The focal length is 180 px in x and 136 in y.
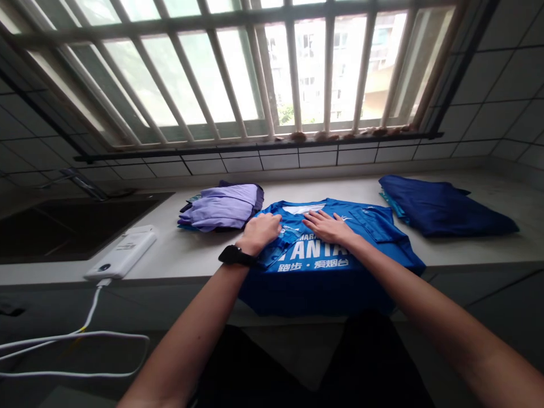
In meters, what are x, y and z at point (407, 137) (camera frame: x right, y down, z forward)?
(0.485, -0.318, 0.594)

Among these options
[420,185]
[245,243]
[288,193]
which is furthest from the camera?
[288,193]

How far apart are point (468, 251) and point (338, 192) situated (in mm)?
387

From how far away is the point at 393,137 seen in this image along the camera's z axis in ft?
1.98

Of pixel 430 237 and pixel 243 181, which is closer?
pixel 430 237

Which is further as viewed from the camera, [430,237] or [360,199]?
[360,199]

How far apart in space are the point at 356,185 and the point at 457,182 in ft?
1.13

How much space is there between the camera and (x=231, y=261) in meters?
0.30

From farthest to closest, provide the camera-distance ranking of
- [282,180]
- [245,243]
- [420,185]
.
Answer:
[282,180]
[420,185]
[245,243]

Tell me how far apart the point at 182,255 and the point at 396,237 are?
48.6cm

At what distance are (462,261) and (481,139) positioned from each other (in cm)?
63.6

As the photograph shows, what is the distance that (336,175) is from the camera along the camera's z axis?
2.425 feet

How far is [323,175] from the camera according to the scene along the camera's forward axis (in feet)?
2.44

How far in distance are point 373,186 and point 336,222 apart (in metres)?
0.30

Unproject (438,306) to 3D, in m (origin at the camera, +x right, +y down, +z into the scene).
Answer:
(0.208, 0.170, 0.190)

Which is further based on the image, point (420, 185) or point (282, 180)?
point (282, 180)

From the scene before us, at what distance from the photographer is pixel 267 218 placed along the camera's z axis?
0.40 m

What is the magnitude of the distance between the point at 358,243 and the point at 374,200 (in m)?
0.28

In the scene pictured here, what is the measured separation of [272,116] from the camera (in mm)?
618

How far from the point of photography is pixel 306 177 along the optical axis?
0.75 meters

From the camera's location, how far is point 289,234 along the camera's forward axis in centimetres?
43.6

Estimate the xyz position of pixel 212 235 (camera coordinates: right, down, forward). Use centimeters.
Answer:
(-15.1, 11.0, 48.0)

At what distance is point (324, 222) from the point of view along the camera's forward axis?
431mm
